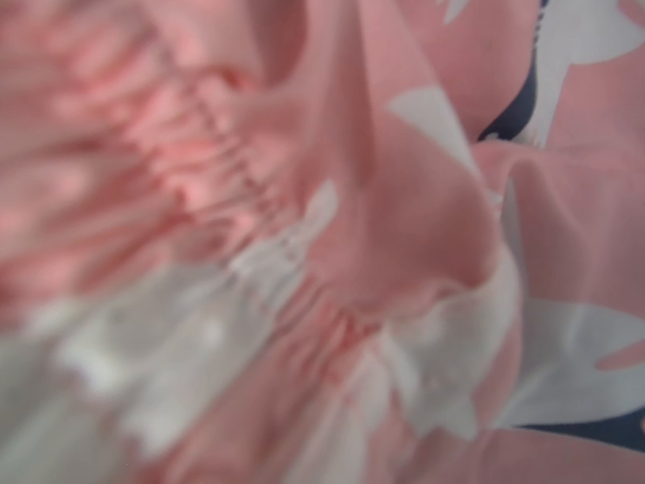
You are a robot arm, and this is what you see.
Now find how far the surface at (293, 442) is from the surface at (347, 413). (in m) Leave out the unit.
0.027
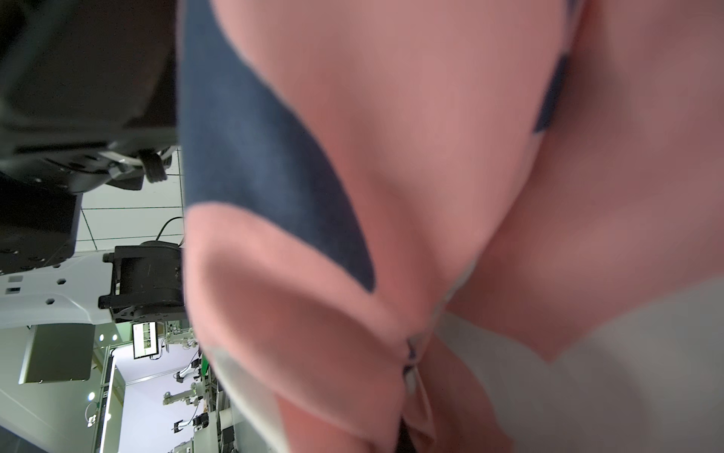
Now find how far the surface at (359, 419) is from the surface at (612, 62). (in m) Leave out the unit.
0.091
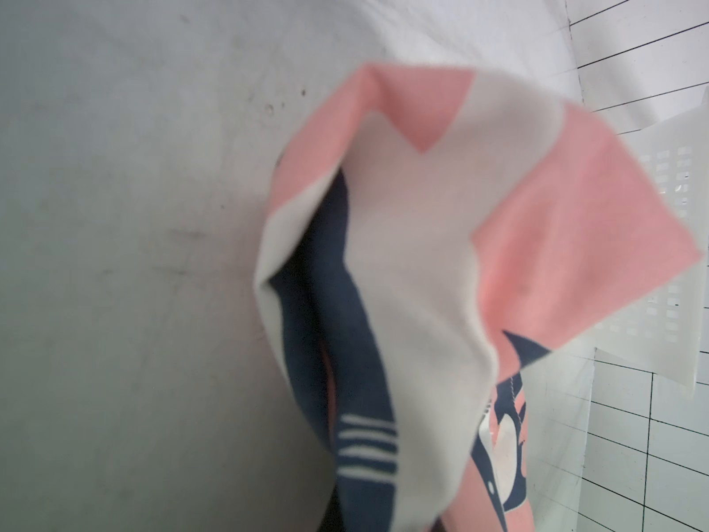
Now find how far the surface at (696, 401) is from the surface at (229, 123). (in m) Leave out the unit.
0.803
